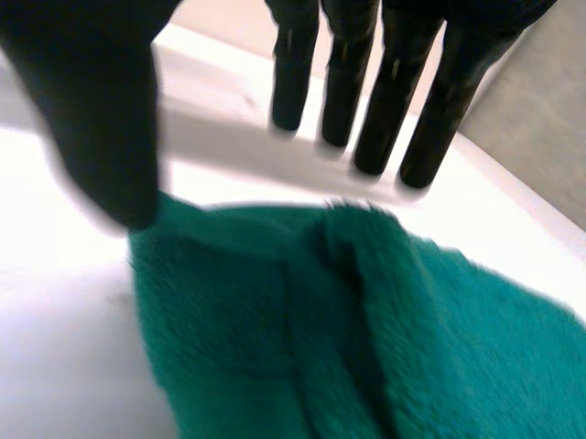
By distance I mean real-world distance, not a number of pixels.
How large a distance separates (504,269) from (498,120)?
56.0cm

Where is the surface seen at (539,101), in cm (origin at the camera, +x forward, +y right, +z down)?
(68.3, 47.8, -22.1)

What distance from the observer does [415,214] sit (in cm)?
32.7

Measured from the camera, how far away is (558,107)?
65.1 cm

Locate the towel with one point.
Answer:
(302, 337)

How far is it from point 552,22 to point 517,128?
0.668ft

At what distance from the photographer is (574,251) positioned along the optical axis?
0.46 metres

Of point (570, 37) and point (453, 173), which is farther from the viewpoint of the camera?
point (570, 37)

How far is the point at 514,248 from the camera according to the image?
37.1 centimetres

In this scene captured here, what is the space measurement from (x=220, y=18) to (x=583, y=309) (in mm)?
596

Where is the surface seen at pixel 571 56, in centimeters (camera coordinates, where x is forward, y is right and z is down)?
(64.5, 50.9, -29.0)

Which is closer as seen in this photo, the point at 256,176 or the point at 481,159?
the point at 256,176

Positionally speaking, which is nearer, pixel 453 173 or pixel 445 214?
pixel 445 214

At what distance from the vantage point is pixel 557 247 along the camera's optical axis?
1.447ft

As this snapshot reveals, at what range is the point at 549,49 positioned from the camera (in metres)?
0.68

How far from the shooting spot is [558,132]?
645 millimetres

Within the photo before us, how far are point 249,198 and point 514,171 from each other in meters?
0.66

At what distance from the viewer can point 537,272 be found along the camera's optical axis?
0.35m
